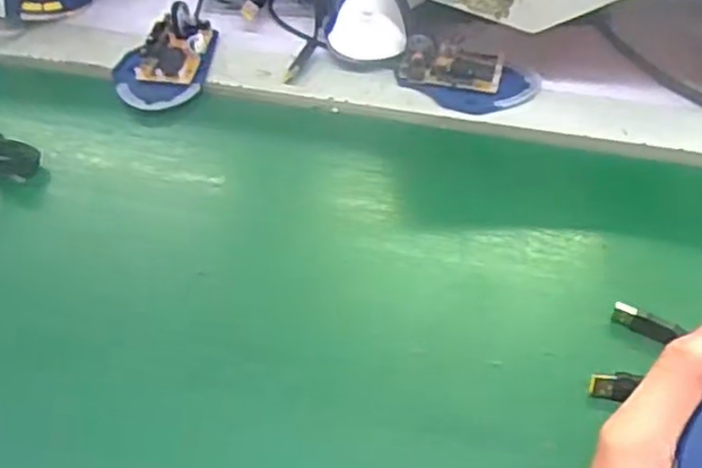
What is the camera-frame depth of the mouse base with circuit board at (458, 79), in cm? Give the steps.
Opposite edges: (399, 61), (533, 97)
Real size across the view ≈ 10.9 cm
Size in the image = √((533 - 399)² + (97 - 61)²) = 139 px
Focal length ≈ 690 px
Depth = focal length × real size / size in the image = 690 × 10.9 / 139 = 54.1 cm
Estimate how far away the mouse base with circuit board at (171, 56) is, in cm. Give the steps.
Opposite edges: (210, 22), (130, 107)
Real size across the view ≈ 9.4 cm
Size in the image = √((210 - 130)² + (107 - 22)²) = 117 px
Depth = focal length × real size / size in the image = 690 × 9.4 / 117 = 55.4 cm
